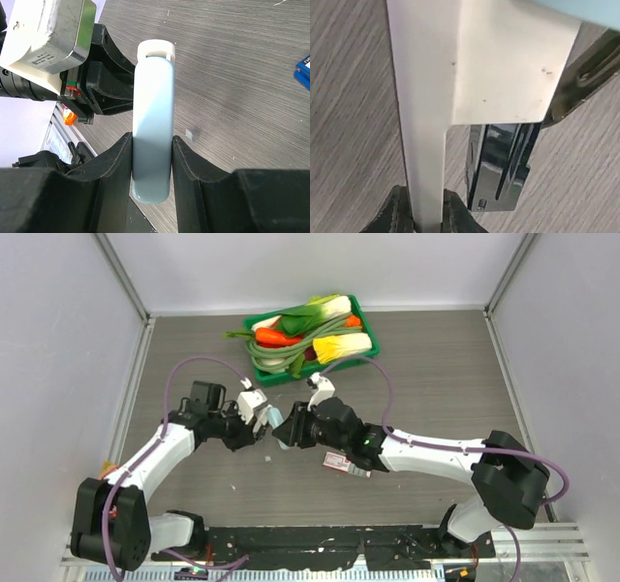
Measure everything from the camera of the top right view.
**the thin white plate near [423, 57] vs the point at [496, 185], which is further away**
The point at [496, 185]

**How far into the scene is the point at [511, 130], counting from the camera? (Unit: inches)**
4.1 inches

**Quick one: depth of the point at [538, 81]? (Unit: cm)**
6.5 centimetres

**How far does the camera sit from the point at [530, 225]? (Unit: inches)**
8.7 inches

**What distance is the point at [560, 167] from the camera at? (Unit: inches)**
8.7 inches

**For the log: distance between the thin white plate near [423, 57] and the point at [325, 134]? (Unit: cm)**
15.7 centimetres

